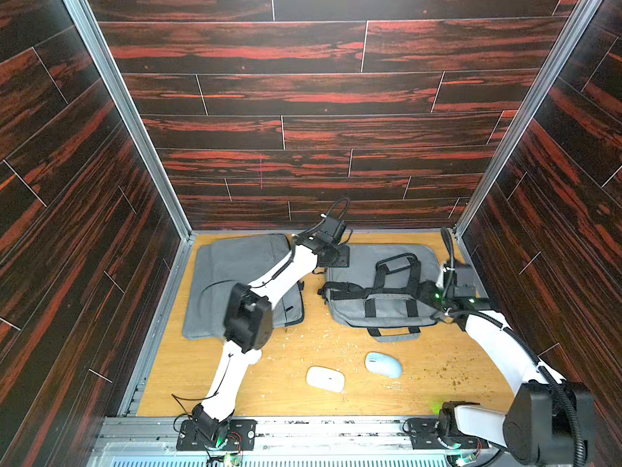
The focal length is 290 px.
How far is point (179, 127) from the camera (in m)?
0.897
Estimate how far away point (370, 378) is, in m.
0.841
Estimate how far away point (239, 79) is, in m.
0.788
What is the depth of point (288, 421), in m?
0.781
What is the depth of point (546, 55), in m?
0.762
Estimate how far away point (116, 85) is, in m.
0.785
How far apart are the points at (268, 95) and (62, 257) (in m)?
0.663
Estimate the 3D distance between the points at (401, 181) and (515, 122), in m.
0.366
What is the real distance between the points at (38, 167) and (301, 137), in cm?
66.2
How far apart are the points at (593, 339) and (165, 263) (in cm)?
130.8
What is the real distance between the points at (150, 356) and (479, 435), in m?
0.913
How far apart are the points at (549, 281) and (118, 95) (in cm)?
131.1
